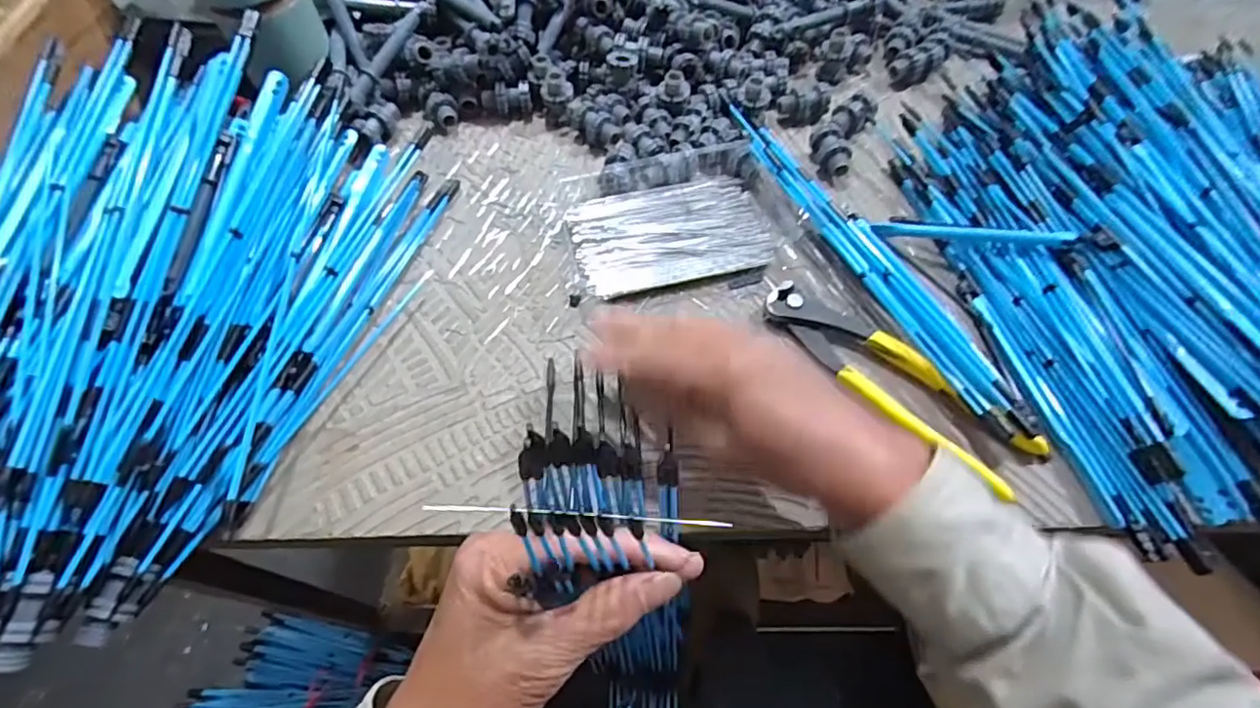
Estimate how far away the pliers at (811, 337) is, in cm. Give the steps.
Edge pixels: (785, 281), (1041, 454)
Physical size across the view: about 17.8 cm
Size in the image = sqrt((1041 - 785)^2 + (454 - 281)^2) = 309 px
Focal length: about 610 px
Depth = focal length * physical size / size in the image = 610 * 17.8 / 309 = 35.1 cm
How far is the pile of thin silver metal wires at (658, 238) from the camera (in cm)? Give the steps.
Edge pixels: (574, 259), (765, 217)
Physical size across the view: about 13.4 cm
Size in the image = sqrt((765 - 574)^2 + (259 - 217)^2) = 196 px
Depth = focal length * physical size / size in the image = 610 * 13.4 / 196 = 41.7 cm
